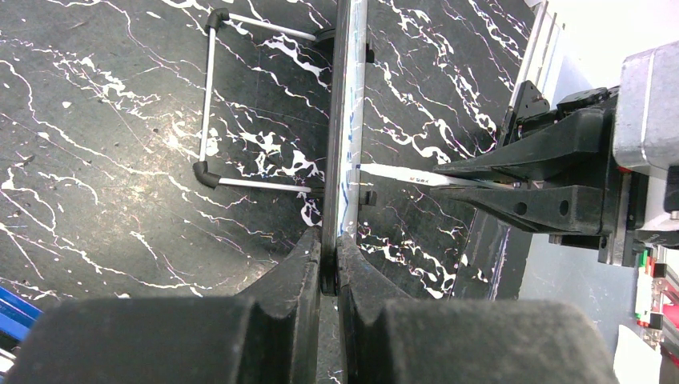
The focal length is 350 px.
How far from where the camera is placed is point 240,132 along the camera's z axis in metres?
0.308

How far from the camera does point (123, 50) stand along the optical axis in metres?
0.269

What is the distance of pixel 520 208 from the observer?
20.3 cm

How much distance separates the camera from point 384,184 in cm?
38.3

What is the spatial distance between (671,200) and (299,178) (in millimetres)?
262

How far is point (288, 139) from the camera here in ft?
1.085

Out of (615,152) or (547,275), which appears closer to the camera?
(615,152)

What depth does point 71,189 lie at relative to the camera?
0.241 metres

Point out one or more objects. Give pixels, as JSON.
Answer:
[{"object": "wire stand", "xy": [210, 96]}]

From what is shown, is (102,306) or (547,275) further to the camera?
(547,275)

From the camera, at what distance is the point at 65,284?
233 mm

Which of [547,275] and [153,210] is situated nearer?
[153,210]

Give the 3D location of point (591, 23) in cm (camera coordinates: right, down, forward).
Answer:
(47.0, -31.4, 62.2)

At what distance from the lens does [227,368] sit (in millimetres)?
31

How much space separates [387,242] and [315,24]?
0.244 meters

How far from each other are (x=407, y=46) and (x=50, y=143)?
1.242ft

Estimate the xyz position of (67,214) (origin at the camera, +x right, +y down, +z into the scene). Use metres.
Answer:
(-0.185, 0.013, 0.238)

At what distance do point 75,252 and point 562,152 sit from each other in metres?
0.310
